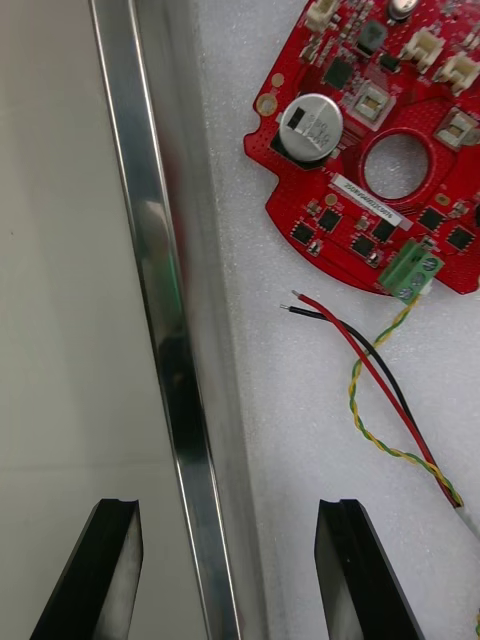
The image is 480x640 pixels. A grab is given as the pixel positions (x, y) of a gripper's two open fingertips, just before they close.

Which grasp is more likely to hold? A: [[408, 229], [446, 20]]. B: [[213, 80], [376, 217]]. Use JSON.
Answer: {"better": "B", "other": "misses"}

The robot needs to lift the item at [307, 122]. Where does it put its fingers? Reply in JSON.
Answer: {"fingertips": [[243, 132], [377, 136]]}

